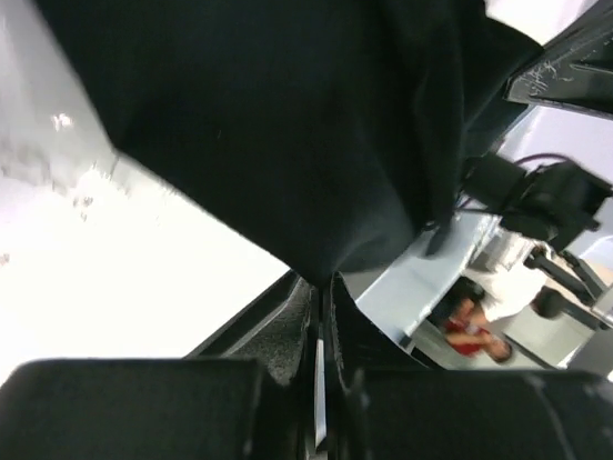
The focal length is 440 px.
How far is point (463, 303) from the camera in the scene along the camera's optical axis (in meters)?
3.106

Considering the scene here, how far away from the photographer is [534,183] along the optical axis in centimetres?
45.7

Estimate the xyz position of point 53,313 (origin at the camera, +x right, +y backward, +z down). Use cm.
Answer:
(-10.0, -17.6, 3.3)

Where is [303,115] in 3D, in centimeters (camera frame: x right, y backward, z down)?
(-0.1, -19.0, -5.0)

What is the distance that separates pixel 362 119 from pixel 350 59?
2.8 cm

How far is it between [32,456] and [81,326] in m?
0.180

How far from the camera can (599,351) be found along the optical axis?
979 mm

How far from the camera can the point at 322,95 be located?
0.639 ft

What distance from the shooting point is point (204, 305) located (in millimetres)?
257

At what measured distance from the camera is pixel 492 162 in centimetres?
48.6

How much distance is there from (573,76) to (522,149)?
610 millimetres

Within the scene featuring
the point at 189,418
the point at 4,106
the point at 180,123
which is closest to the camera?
the point at 189,418

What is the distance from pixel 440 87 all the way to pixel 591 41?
8.2cm

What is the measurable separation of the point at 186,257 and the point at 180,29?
4.40 inches

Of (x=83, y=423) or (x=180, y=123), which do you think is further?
(x=180, y=123)

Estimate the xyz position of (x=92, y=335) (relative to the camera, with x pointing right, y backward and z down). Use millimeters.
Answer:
(-96, -199, 47)

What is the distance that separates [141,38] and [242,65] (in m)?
0.041

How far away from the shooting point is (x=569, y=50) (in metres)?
0.218

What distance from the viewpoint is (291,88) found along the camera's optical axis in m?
0.185

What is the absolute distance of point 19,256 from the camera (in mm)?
151

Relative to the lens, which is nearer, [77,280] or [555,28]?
[77,280]

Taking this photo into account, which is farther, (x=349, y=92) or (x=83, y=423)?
(x=349, y=92)

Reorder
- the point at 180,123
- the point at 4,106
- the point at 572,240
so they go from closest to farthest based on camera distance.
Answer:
the point at 4,106 < the point at 180,123 < the point at 572,240
